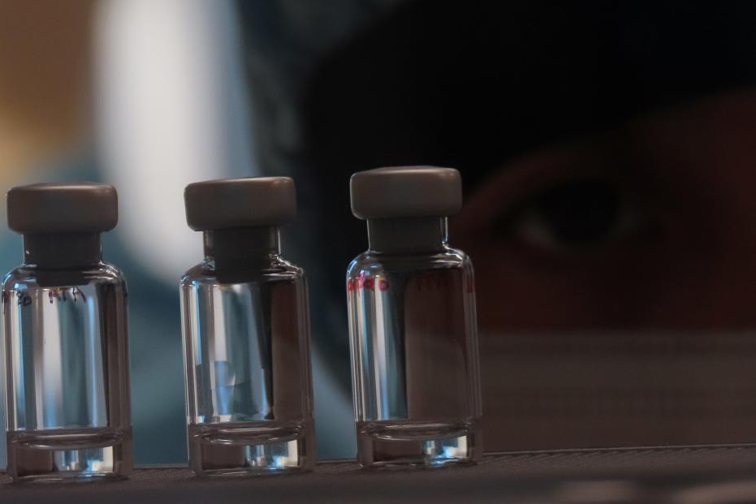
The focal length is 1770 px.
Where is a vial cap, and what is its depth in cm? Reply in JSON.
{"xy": [239, 203], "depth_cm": 21.5}
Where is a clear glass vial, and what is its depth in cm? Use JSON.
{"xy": [413, 324], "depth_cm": 22.9}
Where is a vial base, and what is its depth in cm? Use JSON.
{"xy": [416, 445], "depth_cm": 21.7}
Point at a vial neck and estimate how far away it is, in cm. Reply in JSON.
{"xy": [407, 235], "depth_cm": 22.3}
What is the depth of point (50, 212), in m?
0.21
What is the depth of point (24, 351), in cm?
23.0
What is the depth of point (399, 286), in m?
0.23
